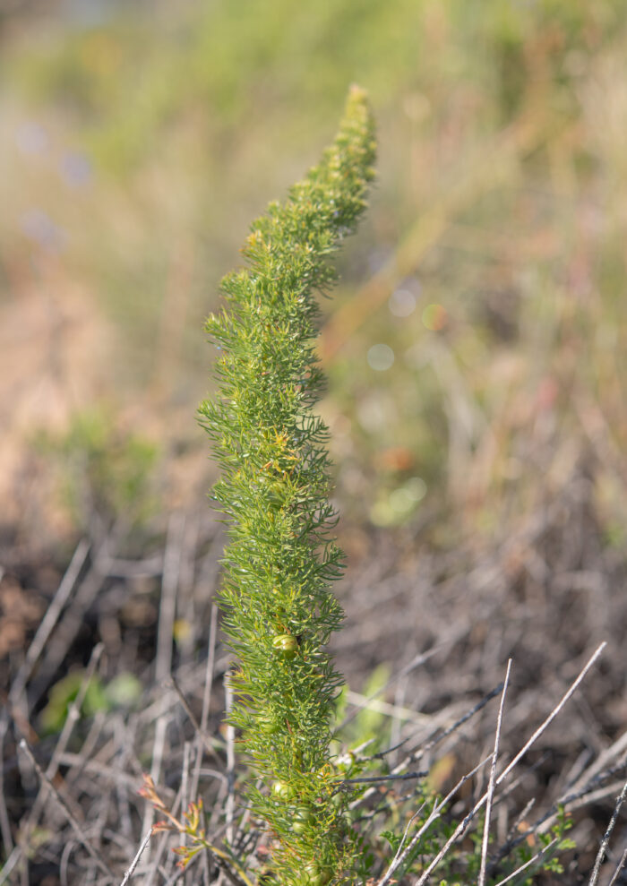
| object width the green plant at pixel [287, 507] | 5 cm |
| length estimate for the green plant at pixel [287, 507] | 35 cm |
